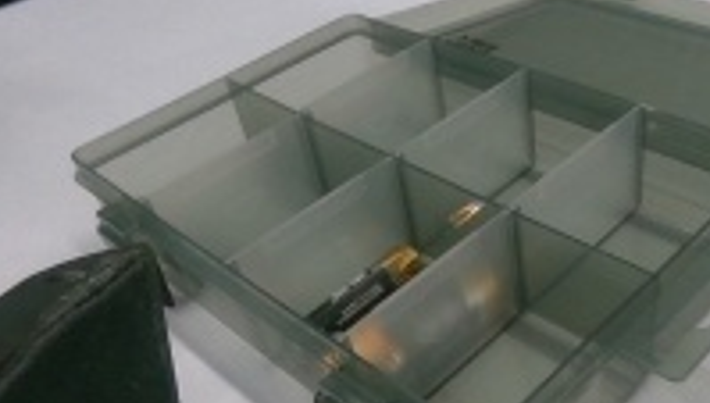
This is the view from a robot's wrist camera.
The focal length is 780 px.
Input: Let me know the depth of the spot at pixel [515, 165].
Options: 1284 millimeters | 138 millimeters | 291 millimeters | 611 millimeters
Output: 291 millimeters
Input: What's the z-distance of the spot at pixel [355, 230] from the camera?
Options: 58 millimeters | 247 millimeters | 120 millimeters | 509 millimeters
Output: 247 millimeters
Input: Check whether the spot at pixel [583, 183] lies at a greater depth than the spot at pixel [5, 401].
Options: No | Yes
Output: Yes
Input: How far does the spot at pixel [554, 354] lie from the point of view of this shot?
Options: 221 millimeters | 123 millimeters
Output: 221 millimeters
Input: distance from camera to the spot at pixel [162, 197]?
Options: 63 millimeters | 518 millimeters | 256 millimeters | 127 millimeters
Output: 256 millimeters
